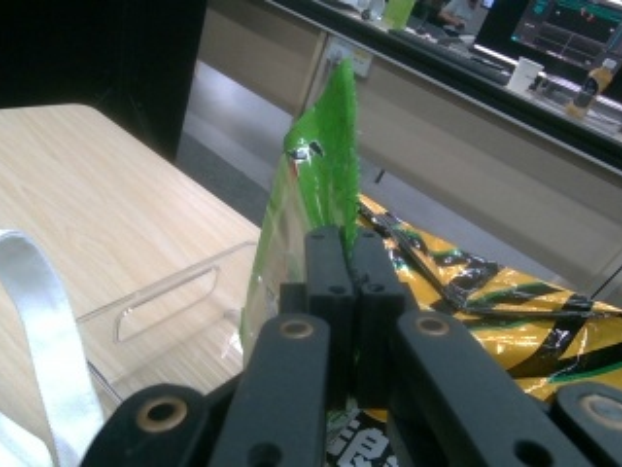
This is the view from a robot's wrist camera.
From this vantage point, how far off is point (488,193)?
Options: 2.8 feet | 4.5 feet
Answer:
4.5 feet
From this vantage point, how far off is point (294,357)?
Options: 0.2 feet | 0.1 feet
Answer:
0.2 feet
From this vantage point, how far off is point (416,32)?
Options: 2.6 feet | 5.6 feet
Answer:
5.6 feet
